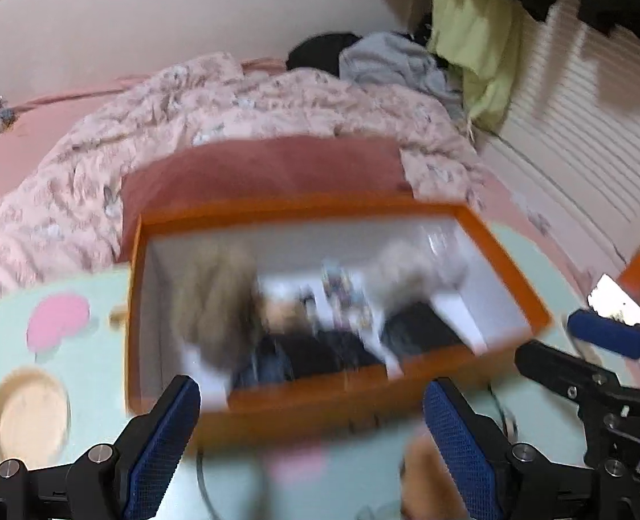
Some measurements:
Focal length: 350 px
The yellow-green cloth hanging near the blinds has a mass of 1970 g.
Operator: Estimate the distance between the camera and the point at (129, 257). In centimetres, please. No need to be exact.
Robot: about 26 centimetres
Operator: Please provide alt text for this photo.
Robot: An open orange-rimmed box of blurred assorted items sits on a pale green table before a bed with pink bedding, with black and blue gripper jaws in the foreground.
Operator: Is the point at (510, 153) located more distant from the camera compared to the point at (49, 409)? True or false?
Robot: true
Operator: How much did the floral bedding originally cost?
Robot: The photo cannot show what the bedding cost, so I am unable to tell.
Operator: Quick one: depth of the orange box at (341, 415) (centimetres)? No need to be exact.
Robot: about 17 centimetres
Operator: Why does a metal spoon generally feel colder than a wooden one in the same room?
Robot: Metal conducts heat away from the skin faster than wood does, even though both are at the same temperature.
Operator: what depth is the point at (432, 478) at
In centimetres, please. No need to be exact.
Robot: about 14 centimetres
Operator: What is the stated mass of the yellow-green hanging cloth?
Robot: 1970 g
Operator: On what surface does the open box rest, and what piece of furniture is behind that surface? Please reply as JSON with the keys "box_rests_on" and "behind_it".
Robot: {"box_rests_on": "table", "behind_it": "bed"}
